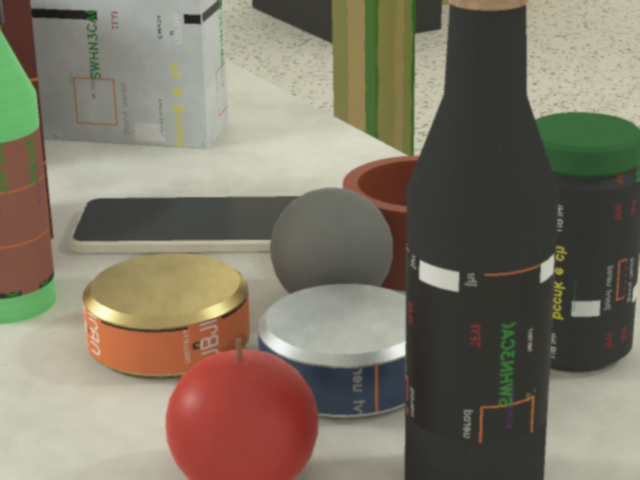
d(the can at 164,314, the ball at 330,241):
10cm.
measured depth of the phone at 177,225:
88cm.
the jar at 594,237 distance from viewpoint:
68cm.
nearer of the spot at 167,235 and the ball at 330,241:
The ball at 330,241.
